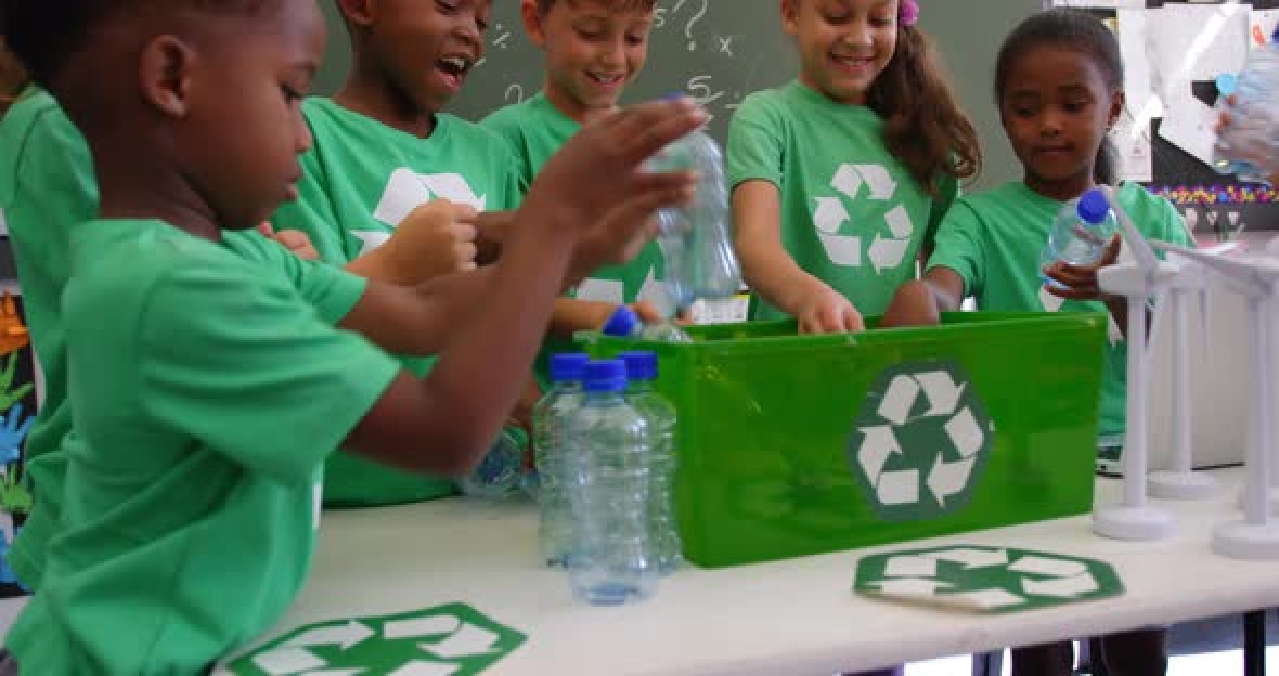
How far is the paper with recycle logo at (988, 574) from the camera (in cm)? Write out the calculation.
Opposite edges: (855, 569), (1124, 589)
Physical size ≈ 25.1 cm
Size in the image = √((1124 − 855)² + (589 − 569)²) = 270 px
Focal length ≈ 1070 px
Distance from the camera = focal length × physical size ÷ size in the image = 1070 × 25.1 ÷ 270 = 99.5 cm
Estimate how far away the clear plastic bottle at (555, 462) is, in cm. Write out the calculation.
Opposite edges: (566, 352), (545, 563)
Physical size ≈ 22.5 cm
Size in the image = √((566 − 545)² + (563 − 352)²) = 212 px
Distance from the camera = focal length × physical size ÷ size in the image = 1070 × 22.5 ÷ 212 = 113.6 cm
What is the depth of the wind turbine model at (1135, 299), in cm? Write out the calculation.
Opposite edges: (1115, 190), (1113, 539)
Physical size ≈ 37.9 cm
Size in the image = √((1115 − 1113)² + (539 − 190)²) = 349 px
Distance from the camera = focal length × physical size ÷ size in the image = 1070 × 37.9 ÷ 349 = 116.2 cm
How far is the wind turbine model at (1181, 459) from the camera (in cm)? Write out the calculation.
Opposite edges: (1183, 262), (1183, 500)
Physical size ≈ 29.1 cm
Size in the image = 500 − 262 = 238 px
Distance from the camera = focal length × physical size ÷ size in the image = 1070 × 29.1 ÷ 238 = 130.8 cm
